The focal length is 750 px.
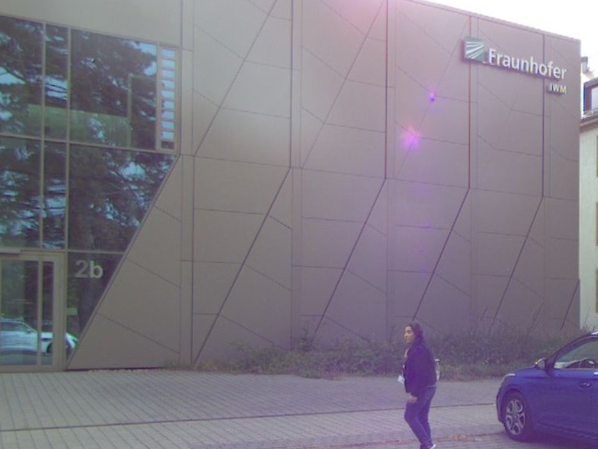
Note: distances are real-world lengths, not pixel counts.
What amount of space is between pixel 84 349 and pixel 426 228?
30.8ft

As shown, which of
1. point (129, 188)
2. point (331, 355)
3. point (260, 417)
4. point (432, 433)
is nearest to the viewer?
point (432, 433)

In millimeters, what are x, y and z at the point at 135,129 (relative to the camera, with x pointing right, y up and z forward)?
(-8238, 4571, 41705)

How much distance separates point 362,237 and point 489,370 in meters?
5.25

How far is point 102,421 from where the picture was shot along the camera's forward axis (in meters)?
10.0

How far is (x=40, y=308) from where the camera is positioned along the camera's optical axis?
1752 centimetres

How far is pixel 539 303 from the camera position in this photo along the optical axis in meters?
22.4

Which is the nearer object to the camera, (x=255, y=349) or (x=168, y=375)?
(x=168, y=375)

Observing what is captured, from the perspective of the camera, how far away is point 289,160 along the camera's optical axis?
19.9 meters

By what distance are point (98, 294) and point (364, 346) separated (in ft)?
20.1

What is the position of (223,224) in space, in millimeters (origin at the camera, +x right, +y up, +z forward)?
(-1755, -35, 19094)

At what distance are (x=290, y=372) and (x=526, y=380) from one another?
299 inches

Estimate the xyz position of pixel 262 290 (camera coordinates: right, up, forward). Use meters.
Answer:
(-0.88, -1.62, 19.28)

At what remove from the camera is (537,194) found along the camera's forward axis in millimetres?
22611

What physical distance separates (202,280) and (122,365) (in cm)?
265

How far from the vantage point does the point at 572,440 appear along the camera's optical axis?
344 inches

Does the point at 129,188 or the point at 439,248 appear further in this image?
the point at 129,188

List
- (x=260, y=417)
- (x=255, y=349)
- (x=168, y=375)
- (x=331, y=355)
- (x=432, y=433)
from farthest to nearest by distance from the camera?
(x=255, y=349)
(x=331, y=355)
(x=168, y=375)
(x=260, y=417)
(x=432, y=433)

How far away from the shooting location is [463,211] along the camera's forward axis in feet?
71.0

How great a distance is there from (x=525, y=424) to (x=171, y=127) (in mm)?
12314

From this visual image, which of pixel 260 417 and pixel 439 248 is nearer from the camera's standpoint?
pixel 260 417

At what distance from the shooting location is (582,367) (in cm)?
816

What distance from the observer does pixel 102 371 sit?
16012mm
